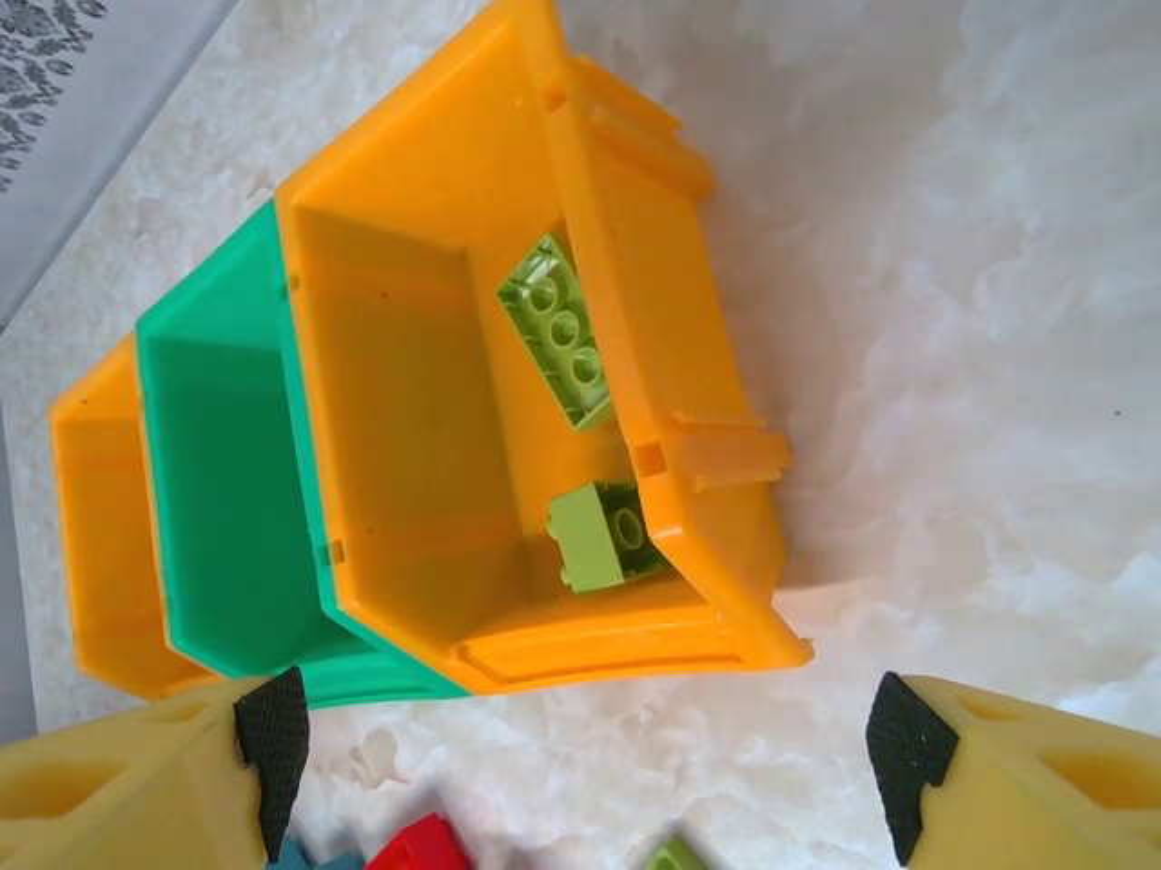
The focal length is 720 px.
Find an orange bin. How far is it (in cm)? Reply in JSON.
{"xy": [510, 144], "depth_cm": 22.4}
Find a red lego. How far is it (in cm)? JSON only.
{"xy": [425, 843], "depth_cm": 29.2}
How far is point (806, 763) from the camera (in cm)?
21.1
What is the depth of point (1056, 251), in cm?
17.2
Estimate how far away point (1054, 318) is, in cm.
17.2
